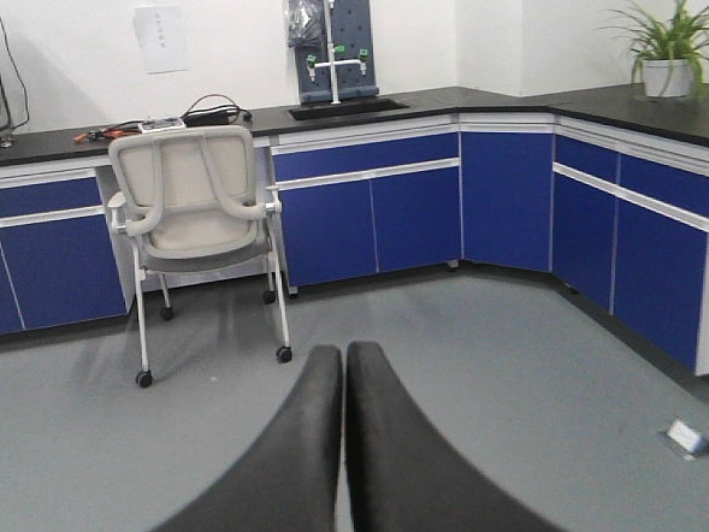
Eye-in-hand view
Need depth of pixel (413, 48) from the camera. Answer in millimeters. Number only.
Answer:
2940
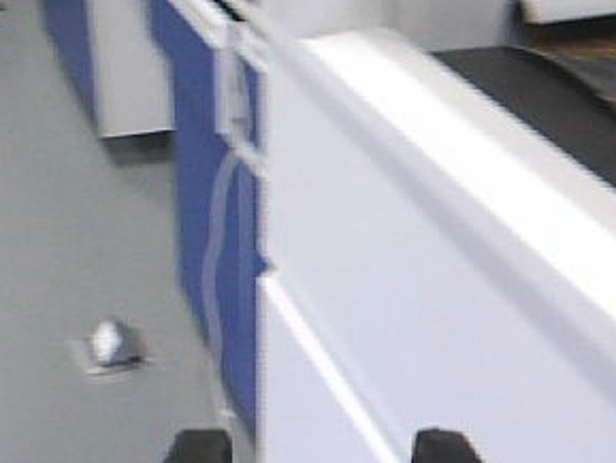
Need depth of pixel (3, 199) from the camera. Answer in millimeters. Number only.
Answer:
2346
